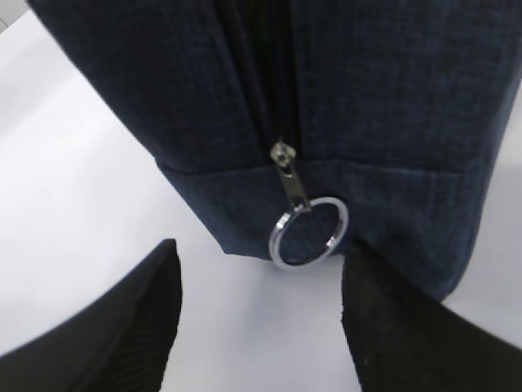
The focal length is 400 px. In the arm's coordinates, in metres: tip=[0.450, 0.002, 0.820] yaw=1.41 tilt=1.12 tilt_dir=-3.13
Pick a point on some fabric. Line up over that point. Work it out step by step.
Fabric: pixel (406, 86)
Where the gripper would land: (313, 333)
Error right in the image: about 0.049 m
Error up in the image: about 0.014 m
Image right, in the arm's axes = (cos(yaw), sin(yaw)) = (cos(1.41), sin(1.41)) = (0.160, 0.987)
Image up, in the arm's axes = (-sin(yaw), cos(yaw)) = (-0.987, 0.160)
Move = error right * image right + error up * image up = 0.049 * (0.160, 0.987) + 0.014 * (-0.987, 0.160) = (-0.006, 0.051) m
New position = tip + move = (0.450, 0.002) + (-0.006, 0.051) = (0.444, 0.053) m
Length of the move = sqrt((-0.006)^2 + 0.051^2) = 0.051 m
Lined up already (within 0.02 m)? 0.051 >= 0.02, so no
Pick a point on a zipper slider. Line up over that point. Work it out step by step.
Zipper slider: pixel (283, 154)
Where the gripper would land: (313, 333)
Error right in the image: about 0.016 m (measured parallel to the ground, though from here the point appears left of the landing spot)
Error up in the image: about 0.018 m
Image right, in the arm's axes = (cos(yaw), sin(yaw)) = (cos(1.41), sin(1.41)) = (0.160, 0.987)
Image up, in the arm's axes = (-sin(yaw), cos(yaw)) = (-0.987, 0.160)
Move = error right * image right + error up * image up = 0.016 * (0.160, 0.987) + 0.018 * (-0.987, 0.160) = (-0.015, 0.019) m
New position = tip + move = (0.450, 0.002) + (-0.015, 0.019) = (0.435, 0.021) m
Length of the move = sqrt((-0.015)^2 + 0.019^2) = 0.024 m
Lined up already (within 0.02 m)? 0.024 >= 0.02, so no
